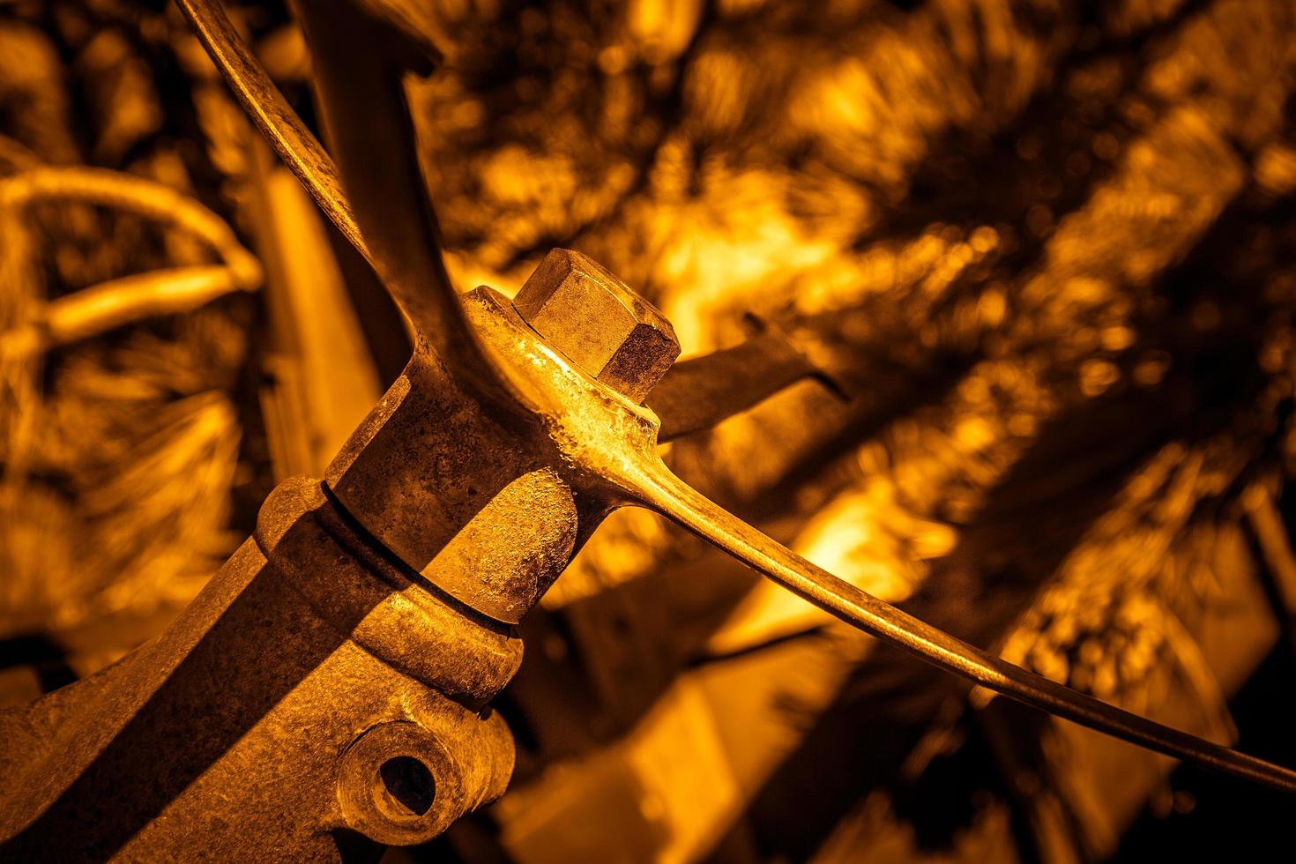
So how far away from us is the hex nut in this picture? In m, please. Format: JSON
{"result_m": 0.145}
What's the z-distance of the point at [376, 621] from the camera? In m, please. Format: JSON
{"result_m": 0.142}
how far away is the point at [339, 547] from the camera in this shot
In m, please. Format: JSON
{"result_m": 0.144}
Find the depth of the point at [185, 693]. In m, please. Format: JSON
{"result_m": 0.146}
